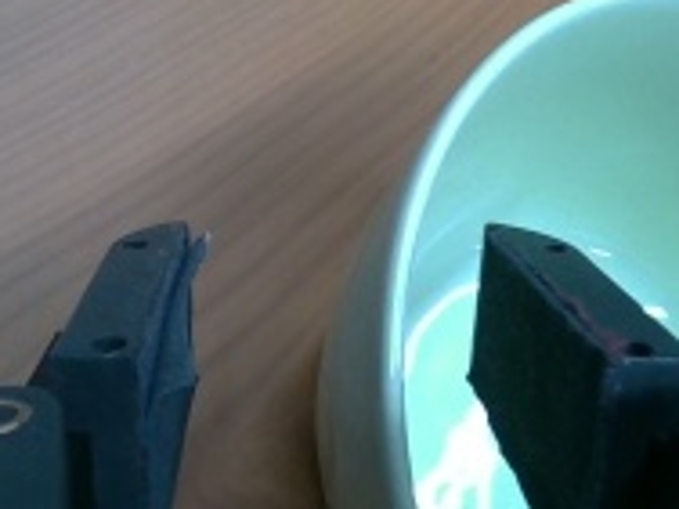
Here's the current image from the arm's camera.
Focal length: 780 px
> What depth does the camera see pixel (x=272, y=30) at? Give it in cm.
Around 16.5 centimeters.
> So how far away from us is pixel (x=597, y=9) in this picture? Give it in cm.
Around 11.5 centimeters.
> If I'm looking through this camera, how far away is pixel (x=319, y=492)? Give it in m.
Around 0.141 meters.
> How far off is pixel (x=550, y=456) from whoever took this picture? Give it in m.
Around 0.086 meters.
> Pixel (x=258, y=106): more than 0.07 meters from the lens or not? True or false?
True.
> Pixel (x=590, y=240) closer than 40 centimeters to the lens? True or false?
True.
